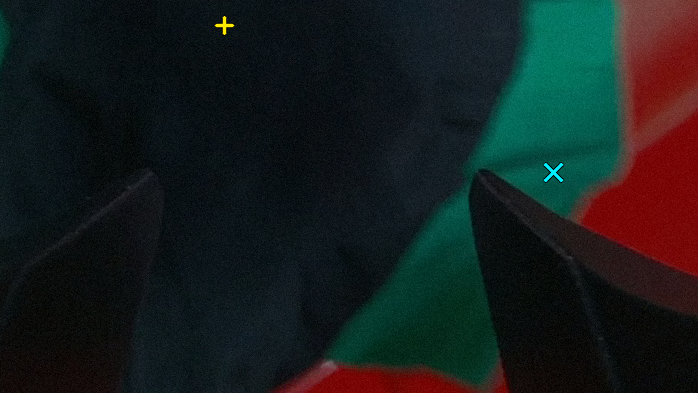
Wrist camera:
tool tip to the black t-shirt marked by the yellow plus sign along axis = 0.053 m
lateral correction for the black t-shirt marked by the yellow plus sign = 0.027 m left
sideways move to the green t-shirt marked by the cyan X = 0.081 m right
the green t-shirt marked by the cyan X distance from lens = 0.207 m
